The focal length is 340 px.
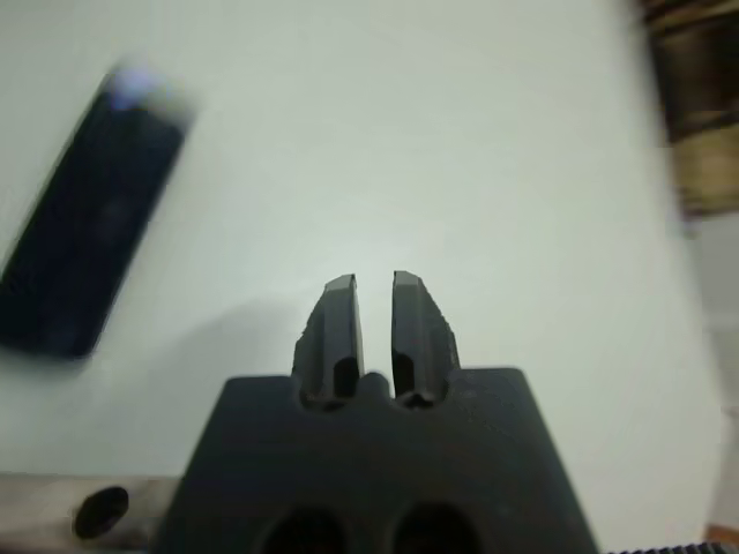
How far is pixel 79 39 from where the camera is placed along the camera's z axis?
0.106 metres

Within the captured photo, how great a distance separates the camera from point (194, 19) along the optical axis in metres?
0.129

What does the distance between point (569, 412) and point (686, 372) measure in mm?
327

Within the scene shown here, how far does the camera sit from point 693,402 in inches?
17.98

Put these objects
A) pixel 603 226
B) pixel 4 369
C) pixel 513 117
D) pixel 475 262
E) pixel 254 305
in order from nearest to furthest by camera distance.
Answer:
1. pixel 4 369
2. pixel 254 305
3. pixel 475 262
4. pixel 513 117
5. pixel 603 226

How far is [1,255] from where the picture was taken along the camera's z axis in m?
0.094

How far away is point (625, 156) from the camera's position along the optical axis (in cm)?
38.7

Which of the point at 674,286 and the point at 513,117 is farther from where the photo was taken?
the point at 674,286

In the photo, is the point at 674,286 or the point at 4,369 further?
the point at 674,286

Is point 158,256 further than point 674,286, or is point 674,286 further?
point 674,286

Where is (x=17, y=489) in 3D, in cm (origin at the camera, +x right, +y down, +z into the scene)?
(-10.3, 5.5, 9.1)

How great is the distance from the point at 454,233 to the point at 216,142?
0.430ft

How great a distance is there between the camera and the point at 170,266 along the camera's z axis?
0.118m

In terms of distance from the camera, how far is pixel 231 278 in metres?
0.129

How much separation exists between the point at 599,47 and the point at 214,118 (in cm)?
45.1

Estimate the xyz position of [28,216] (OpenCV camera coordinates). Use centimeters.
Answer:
(-10.4, -2.3, 9.8)

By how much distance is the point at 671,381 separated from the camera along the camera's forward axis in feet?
1.341

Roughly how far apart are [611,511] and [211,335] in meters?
0.340

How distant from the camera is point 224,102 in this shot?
13.3 centimetres

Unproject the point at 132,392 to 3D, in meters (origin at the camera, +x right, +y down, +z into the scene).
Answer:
(-0.080, 0.031, 0.109)

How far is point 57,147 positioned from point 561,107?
350mm

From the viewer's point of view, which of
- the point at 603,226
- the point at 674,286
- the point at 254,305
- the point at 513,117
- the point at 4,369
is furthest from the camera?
the point at 674,286

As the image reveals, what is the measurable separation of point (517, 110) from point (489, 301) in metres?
0.155
